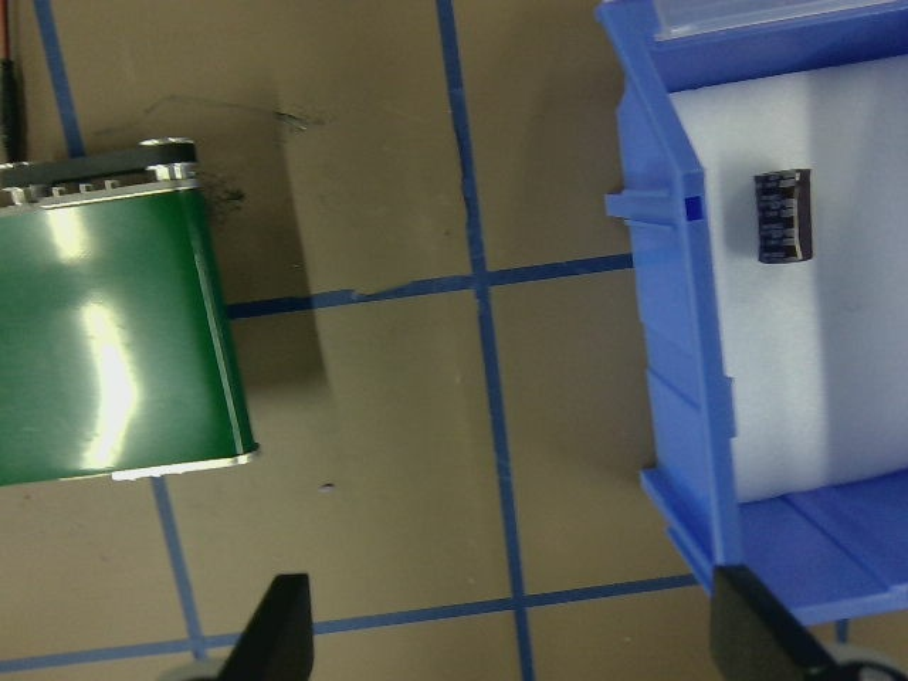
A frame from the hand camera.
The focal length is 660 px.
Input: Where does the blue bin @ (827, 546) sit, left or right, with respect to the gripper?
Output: right
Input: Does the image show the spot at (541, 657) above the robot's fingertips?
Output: nope
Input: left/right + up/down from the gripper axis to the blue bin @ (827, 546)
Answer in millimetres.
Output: 210 millimetres right; 87 millimetres down
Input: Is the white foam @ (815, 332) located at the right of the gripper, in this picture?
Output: yep
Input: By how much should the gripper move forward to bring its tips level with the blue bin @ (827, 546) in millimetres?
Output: 225 millimetres
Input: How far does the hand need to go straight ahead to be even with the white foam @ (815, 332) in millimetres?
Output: 274 millimetres
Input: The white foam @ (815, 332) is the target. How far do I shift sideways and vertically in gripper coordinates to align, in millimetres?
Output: 222 millimetres right; 38 millimetres up
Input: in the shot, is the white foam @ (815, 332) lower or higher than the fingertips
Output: higher
